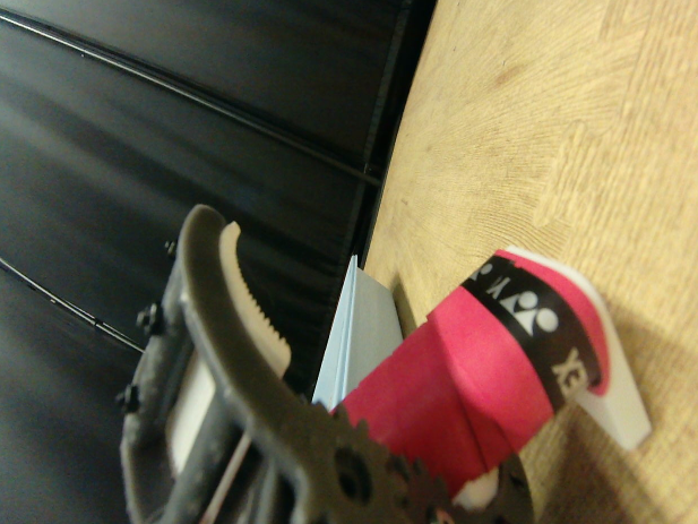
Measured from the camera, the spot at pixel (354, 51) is 516 mm away.
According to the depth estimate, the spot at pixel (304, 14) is 507 mm from the camera.
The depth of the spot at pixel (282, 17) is 513 mm.
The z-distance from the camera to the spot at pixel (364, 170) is 591 mm.
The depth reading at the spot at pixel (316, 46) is 522 mm.
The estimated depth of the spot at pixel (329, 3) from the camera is 496 mm.
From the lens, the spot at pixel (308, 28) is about 514 mm away.
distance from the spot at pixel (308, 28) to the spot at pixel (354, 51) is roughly 87 mm
